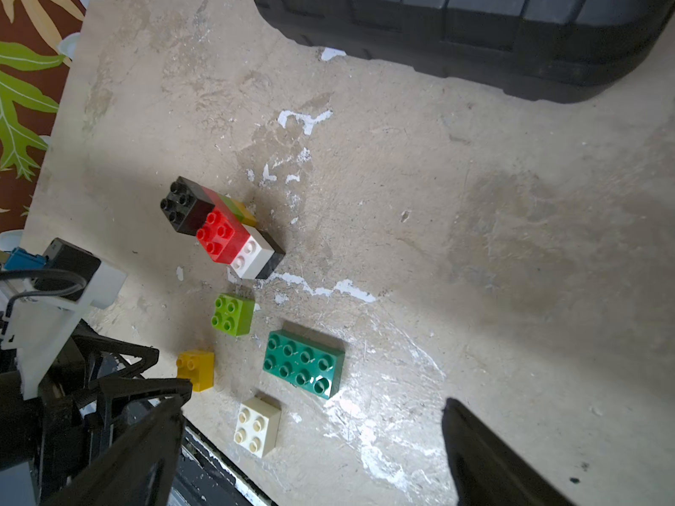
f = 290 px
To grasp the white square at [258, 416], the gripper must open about 4 cm.
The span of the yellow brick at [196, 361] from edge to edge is 4 cm.
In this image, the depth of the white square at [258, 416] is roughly 24 cm.
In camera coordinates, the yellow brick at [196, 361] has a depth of 28 cm.
